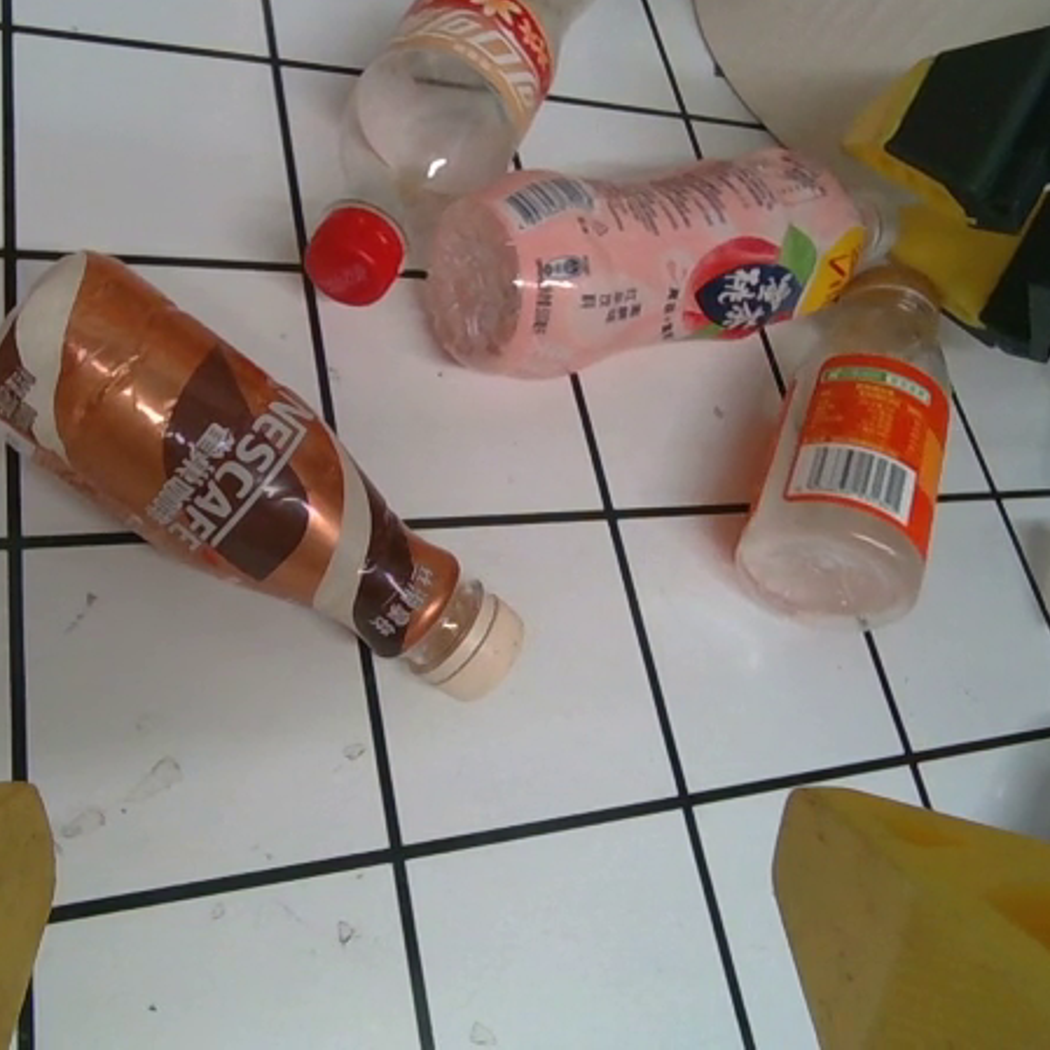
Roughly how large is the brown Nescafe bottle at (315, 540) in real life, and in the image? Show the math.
Real size ≈ 16.4 cm
Edge pixels: (13, 314), (500, 679)
Size in the image = √((500 − 13)² + (679 − 314)²) = 609 px
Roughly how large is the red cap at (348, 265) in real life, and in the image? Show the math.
Real size ≈ 3.2 cm
Edge pixels: (328, 295), (383, 214)
Size in the image = √((383 − 328)² + (295 − 214)²) = 98 px
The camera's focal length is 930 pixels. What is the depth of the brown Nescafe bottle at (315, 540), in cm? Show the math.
Distance from the camera = focal length × real size / size in the image = 930 × 16.4 / 609 = 25.0 cm
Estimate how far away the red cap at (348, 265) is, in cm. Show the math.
Distance from the camera = focal length × real size / size in the image = 930 × 3.2 / 98 = 30.4 cm
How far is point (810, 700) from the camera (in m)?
0.330
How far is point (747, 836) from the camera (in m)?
0.301
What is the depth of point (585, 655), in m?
0.309
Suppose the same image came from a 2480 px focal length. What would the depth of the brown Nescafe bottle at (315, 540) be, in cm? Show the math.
Distance from the camera = focal length × real size / size in the image = 2480 × 16.4 / 609 = 66.8 cm
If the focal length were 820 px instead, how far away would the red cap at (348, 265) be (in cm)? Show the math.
Distance from the camera = focal length × real size / size in the image = 820 × 3.2 / 98 = 26.8 cm
